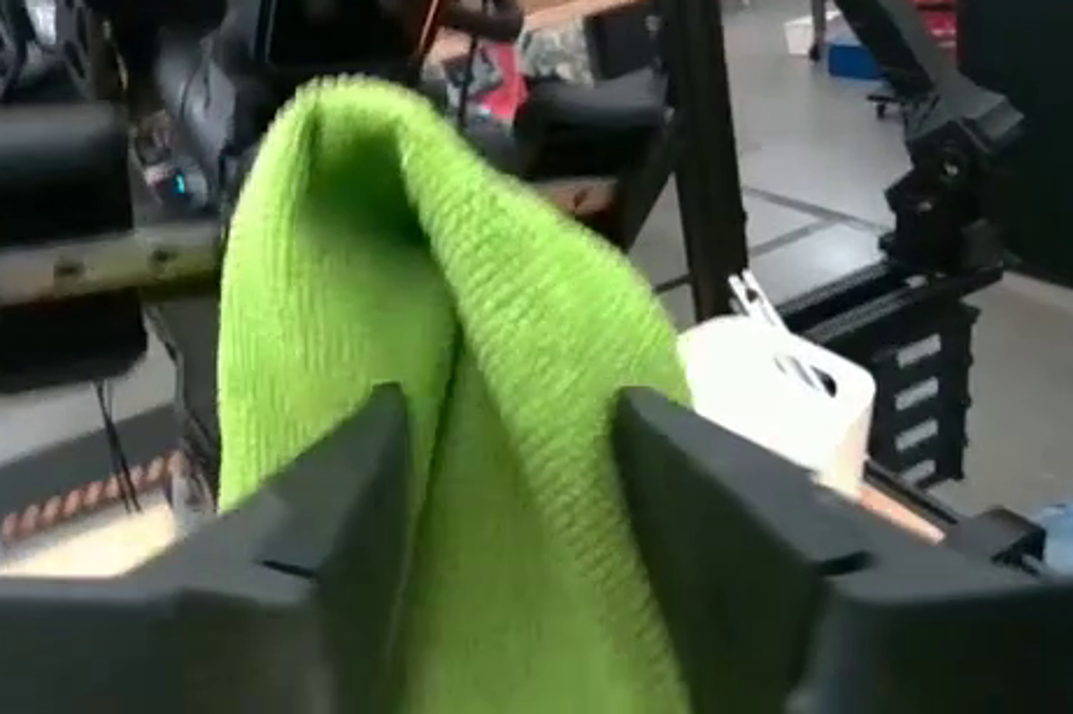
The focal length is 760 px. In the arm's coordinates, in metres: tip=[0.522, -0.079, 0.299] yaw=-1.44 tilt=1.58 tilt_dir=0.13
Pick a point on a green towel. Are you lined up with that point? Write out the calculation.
Green towel: at (415, 280)
Going straight down, the gripper lands at: (520, 435)
Error right in the picture ≈ -0.010 m
Error up in the picture ≈ 0.010 m
Picture right, in the arm's axes = (cos(yaw), sin(yaw)) = (cos(-1.44), sin(-1.44)) = (0.130, -0.991)
Picture up, in the arm's axes = (-sin(yaw), cos(yaw)) = (0.991, 0.130)
Move = error right · picture right + error up · picture up = -0.010 · (0.130, -0.991) + 0.010 · (0.991, 0.130) = (0.009, 0.011) m
Target = tip + move = (0.522, -0.079) + (0.009, 0.011) = (0.531, -0.068) m
Distance to move = √(0.009² + 0.011²) = 0.014 m
Lined up (within 0.02 m)? 0.014 < 0.02, so yes
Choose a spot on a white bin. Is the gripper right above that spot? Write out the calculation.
White bin: at (804, 422)
Going straight down, the gripper lands at: (520, 435)
Error right in the picture ≈ 0.163 m
Error up in the picture ≈ 0.344 m
Picture right, in the arm's axes = (cos(yaw), sin(yaw)) = (cos(-1.44), sin(-1.44)) = (0.130, -0.991)
Picture up, in the arm's axes = (-sin(yaw), cos(yaw)) = (0.991, 0.130)
Move = error right · picture right + error up · picture up = 0.163 · (0.130, -0.991) + 0.344 · (0.991, 0.130) = (0.362, -0.117) m
Target = tip + move = (0.522, -0.079) + (0.362, -0.117) = (0.884, -0.196) m
Distance to move = √(0.362² + (-0.117)²) = 0.380 m
Lined up (within 0.02 m)? 0.380 ≥ 0.02, so no
